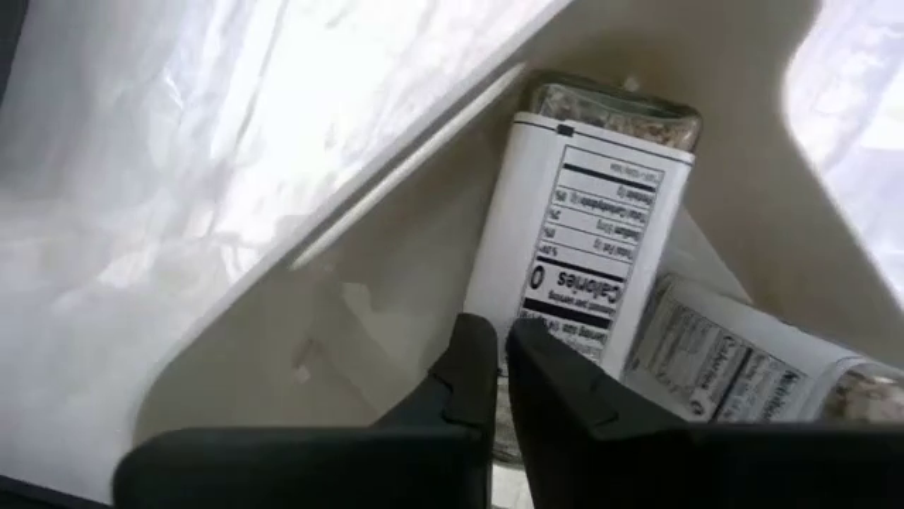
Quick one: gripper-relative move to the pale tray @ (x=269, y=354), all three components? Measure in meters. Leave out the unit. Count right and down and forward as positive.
(-0.072, +0.025, +0.033)

